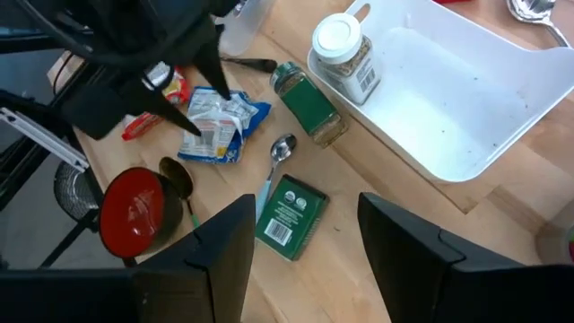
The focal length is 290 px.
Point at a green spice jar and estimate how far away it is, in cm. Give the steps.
Pixel: (308, 114)
Edges: (277, 69), (336, 138)
Span in the image = sqrt((336 - 277)**2 + (138 - 69)**2) = 91 px
Real span ~ 11.1 cm
Depth = focal length * real span / span in the image = 290 * 11.1 / 91 = 35.4 cm
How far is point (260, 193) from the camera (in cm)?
36.1
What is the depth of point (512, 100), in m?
0.290
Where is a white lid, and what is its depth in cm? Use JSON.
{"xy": [345, 54], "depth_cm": 25.6}
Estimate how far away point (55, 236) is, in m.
1.783
